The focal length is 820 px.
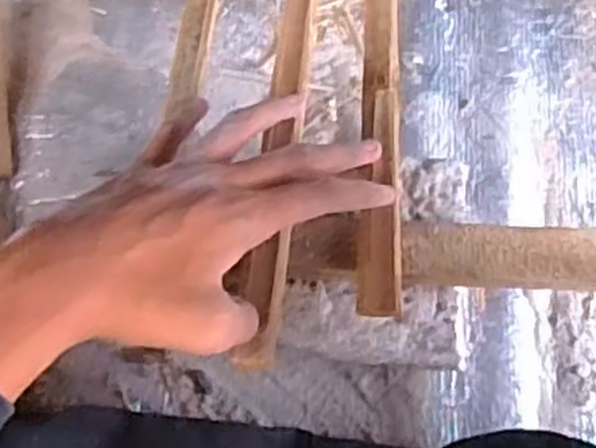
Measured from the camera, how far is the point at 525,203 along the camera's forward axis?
563mm

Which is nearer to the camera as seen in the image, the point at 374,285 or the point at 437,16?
the point at 374,285

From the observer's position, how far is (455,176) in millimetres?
483

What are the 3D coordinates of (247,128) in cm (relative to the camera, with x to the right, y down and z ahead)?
(-2.8, -5.4, 46.1)

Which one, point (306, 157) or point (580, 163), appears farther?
point (580, 163)

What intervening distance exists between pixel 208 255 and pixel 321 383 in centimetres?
17.6

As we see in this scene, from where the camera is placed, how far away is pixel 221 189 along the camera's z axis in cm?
41.5

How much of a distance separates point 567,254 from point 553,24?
0.23 metres

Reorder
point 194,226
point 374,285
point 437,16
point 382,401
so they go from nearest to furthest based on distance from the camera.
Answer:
point 194,226
point 374,285
point 382,401
point 437,16

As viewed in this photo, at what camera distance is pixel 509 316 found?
0.54m

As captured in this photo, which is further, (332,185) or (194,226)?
(332,185)

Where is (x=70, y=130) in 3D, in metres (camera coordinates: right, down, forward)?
(-0.157, -0.065, 0.562)

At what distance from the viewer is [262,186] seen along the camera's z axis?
0.42 m

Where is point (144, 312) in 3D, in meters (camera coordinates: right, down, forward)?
(-0.069, 0.039, 0.378)

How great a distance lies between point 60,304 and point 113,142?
211mm

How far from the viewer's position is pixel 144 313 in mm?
378

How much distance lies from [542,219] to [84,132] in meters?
0.32

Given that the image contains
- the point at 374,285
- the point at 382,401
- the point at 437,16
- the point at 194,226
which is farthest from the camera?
the point at 437,16

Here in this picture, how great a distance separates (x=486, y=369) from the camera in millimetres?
535

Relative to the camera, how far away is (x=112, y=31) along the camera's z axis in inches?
23.13

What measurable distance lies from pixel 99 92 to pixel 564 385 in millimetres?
363

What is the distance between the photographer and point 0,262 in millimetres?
374

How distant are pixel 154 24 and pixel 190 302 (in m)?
0.28
